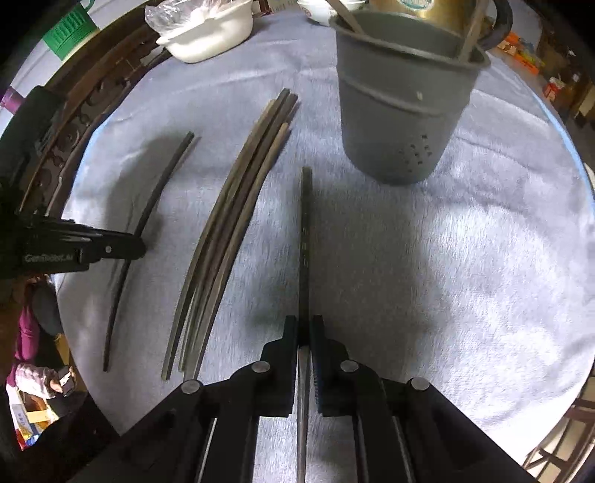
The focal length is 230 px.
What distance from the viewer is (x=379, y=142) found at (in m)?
0.11

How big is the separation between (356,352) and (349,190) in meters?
0.10

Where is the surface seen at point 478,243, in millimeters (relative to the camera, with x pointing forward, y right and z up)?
(121, 120, 13)

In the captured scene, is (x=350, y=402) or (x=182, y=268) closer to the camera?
(x=350, y=402)

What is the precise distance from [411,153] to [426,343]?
11.2cm

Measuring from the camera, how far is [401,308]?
0.407ft

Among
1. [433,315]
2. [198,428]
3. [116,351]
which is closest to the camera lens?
[198,428]

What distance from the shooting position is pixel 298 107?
0.17 m

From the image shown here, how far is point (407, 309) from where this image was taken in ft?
0.41

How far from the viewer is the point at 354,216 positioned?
0.463ft

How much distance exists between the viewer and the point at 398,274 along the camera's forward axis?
129 mm

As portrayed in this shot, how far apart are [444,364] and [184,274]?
18.8cm

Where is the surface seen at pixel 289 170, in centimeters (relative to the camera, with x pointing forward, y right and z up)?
(15.7, -0.8, 6.6)

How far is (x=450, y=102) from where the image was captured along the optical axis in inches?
2.67

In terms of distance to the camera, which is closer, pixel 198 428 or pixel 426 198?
pixel 198 428

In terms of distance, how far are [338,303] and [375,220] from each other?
0.188 feet

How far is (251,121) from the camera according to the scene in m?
0.18

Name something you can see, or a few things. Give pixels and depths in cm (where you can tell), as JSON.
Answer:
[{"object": "grey cloth", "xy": [464, 260], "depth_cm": 12.2}, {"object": "white bowl", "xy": [211, 33]}, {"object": "brass kettle", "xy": [439, 11]}, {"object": "grey perforated utensil holder", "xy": [402, 100], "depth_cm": 7.5}]
